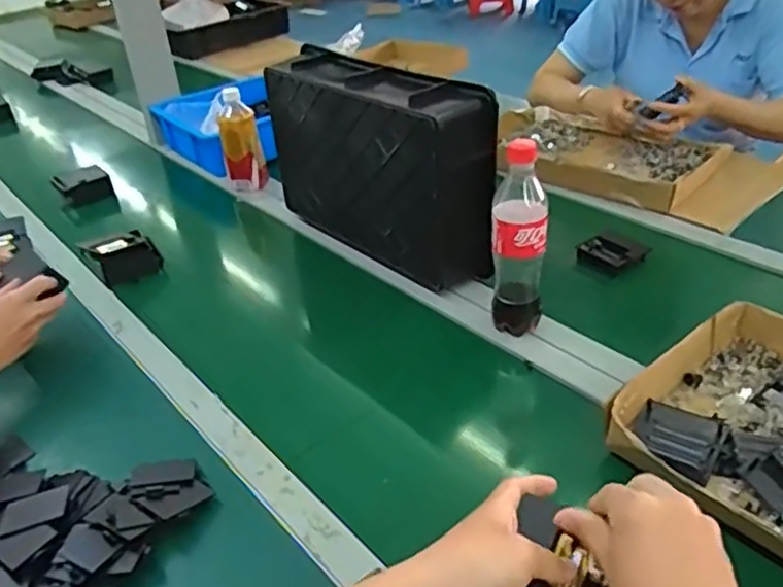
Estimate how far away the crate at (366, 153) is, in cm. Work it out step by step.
Endpoints: (427, 75), (427, 289)
Physical span ≈ 31.0 cm
Span in pixels = 289 − 75 = 214 px
Focal length ≈ 690 px
Depth = focal length × physical span / span in pixels = 690 × 31.0 / 214 = 100.0 cm
